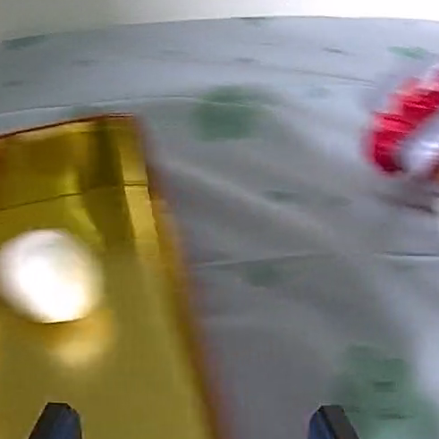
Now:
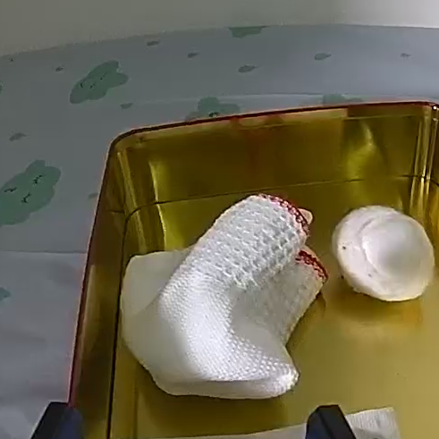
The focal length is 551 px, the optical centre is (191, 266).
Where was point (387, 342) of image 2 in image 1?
[53, 361]
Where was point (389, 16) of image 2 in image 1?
[167, 12]
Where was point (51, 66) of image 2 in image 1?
out of view
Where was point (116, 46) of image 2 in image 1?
out of view
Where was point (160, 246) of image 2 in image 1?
out of view
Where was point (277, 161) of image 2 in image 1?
out of view
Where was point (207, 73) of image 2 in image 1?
out of view
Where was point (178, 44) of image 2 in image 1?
out of view
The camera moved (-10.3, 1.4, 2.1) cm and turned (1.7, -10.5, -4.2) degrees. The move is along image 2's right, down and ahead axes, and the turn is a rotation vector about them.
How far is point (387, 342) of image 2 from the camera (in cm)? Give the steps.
Match in image 1: (53, 361)
Lens distortion: too large to triangulate
Estimated depth: about 22.0 cm
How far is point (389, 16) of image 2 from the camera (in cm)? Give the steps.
Match in image 1: (167, 12)
Lens distortion: too large to triangulate
Estimated depth: about 44.3 cm
